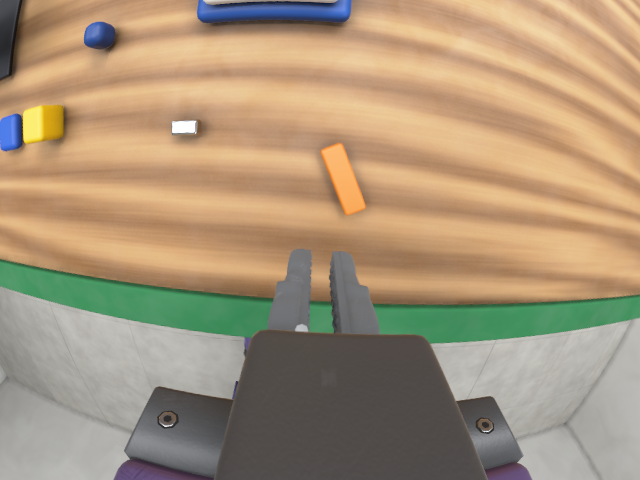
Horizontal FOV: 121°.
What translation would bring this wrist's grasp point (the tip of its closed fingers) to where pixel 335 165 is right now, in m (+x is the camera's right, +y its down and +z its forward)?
(0.013, -0.075, 0.079)

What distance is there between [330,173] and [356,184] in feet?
0.079

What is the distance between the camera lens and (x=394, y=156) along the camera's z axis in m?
0.254

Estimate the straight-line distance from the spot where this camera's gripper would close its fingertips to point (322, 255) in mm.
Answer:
119

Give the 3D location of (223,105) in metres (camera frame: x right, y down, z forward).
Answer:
(-0.084, -0.116, 0.236)

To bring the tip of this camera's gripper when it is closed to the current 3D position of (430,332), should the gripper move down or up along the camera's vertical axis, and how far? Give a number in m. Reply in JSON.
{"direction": "down", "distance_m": 0.089}

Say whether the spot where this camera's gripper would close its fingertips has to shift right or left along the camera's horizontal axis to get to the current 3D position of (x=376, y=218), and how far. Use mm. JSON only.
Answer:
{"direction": "right", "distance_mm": 51}

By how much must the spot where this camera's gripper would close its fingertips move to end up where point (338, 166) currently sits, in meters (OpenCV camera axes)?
(0.015, -0.075, 0.079)

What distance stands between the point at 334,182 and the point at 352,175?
1.6 centimetres

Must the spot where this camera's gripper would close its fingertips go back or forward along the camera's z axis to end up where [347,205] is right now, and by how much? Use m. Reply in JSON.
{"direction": "forward", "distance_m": 0.091}

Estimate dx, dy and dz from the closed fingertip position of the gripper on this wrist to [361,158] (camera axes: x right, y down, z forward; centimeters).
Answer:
(3.6, -8.4, 8.6)

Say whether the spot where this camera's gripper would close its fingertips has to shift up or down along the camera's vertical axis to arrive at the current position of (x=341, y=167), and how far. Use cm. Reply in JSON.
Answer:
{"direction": "up", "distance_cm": 7.4}

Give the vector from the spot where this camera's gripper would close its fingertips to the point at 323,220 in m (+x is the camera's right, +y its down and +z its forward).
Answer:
(0.003, -0.031, 0.106)

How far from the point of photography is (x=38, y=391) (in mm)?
1560

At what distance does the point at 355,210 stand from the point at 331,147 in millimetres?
58

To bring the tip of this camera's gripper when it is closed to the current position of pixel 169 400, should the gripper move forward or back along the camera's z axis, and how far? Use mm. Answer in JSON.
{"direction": "back", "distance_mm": 115}

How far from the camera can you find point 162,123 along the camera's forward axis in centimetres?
23.9

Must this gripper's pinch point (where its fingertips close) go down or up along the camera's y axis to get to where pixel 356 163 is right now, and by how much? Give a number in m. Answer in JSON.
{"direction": "up", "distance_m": 0.080}

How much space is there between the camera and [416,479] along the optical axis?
0.024m

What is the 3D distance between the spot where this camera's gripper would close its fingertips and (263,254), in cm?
13.0
